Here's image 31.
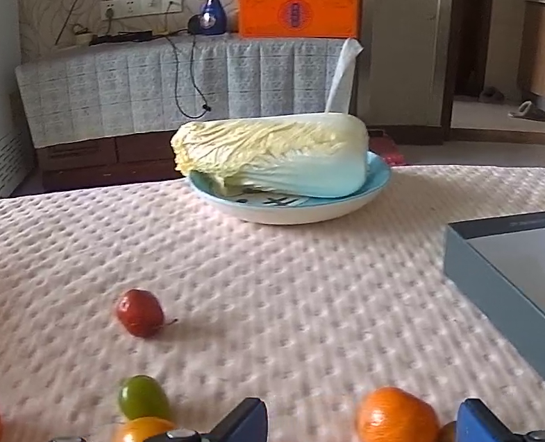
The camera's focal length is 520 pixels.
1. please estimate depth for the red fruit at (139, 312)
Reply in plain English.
Its depth is about 32.7 cm.
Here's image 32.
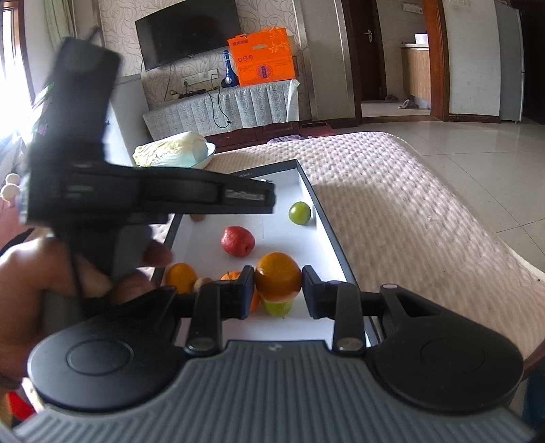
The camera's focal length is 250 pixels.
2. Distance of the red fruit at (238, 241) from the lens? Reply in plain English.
It's 26.0 cm away.
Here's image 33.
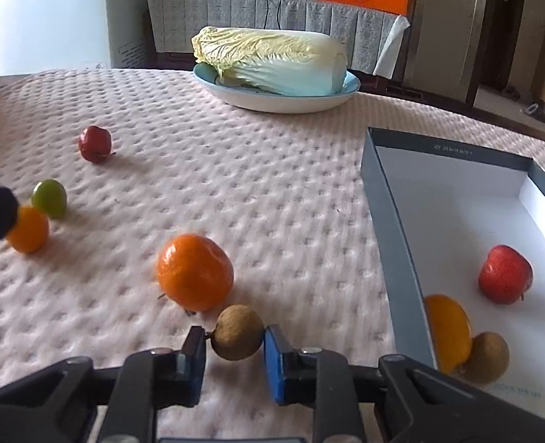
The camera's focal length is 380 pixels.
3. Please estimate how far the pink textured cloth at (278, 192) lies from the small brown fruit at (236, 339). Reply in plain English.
Somewhere around 16.6 cm.
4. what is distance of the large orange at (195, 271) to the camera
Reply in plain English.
It's 17.5 cm away.
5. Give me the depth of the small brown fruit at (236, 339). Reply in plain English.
Around 13.2 cm.
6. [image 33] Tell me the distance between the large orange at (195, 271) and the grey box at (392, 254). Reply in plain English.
10.7 cm
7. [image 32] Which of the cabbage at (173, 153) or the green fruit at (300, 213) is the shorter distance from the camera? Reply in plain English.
The green fruit is closer to the camera.
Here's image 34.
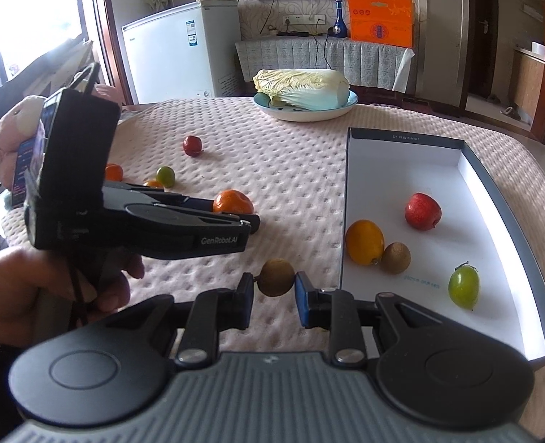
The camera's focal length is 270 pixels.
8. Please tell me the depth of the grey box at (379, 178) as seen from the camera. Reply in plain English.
The camera is 30.2 cm from the grey box at (379, 178).
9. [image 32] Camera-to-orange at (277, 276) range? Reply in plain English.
The orange at (277, 276) sits about 12.7 cm away.
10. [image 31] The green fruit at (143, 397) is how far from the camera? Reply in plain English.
Around 25.7 cm.
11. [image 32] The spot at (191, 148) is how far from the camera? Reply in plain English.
Around 48.4 cm.
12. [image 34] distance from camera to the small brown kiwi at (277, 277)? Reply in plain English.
It's 13.6 cm away.
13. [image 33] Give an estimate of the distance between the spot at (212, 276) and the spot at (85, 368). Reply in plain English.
Approximately 10.3 cm.
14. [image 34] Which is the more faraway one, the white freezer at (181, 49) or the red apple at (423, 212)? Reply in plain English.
The white freezer is further.
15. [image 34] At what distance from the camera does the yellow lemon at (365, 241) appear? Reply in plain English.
About 20.1 cm from the camera.
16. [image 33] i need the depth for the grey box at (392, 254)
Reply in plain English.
I'd say 20.5 cm.
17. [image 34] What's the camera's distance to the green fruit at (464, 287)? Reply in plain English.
15.6 cm from the camera.
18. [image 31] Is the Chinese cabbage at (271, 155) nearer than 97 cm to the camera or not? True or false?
true
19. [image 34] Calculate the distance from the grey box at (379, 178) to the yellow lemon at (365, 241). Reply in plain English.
About 13.5 cm, straight-line.
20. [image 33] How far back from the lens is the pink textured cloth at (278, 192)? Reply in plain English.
Its depth is about 28.5 cm.
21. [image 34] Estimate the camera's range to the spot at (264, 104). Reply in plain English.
Depth: 50.2 cm.
